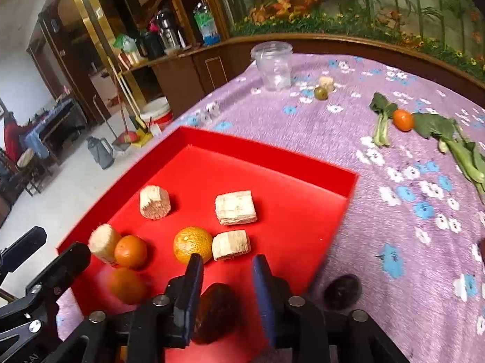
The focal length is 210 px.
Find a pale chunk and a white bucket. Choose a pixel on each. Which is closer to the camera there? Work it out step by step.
Pale chunk: pixel (228, 244), depth ≈ 15.2 cm
White bucket: pixel (158, 111), depth ≈ 163.0 cm
Comparison: 15.2 < 163.0
Closer: pale chunk
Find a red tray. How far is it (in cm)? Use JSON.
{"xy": [301, 196], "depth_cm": 19.3}
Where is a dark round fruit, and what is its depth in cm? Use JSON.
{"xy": [344, 292], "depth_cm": 11.5}
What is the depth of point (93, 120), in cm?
297.7
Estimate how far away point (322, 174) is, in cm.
17.9
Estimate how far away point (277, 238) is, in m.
0.174
